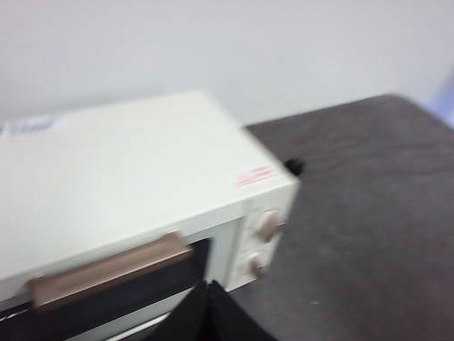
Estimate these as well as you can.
Q: Tell me how far into the scene the cream-white toaster oven near 72,225 sits, measured from the camera.
A: The cream-white toaster oven near 72,225 sits 13.8 in from the camera.
Q: Identify whether the cream-white toaster oven near 72,225 is left or right of the gripper in the image.
A: To reach the cream-white toaster oven near 72,225, the hand has to go left.
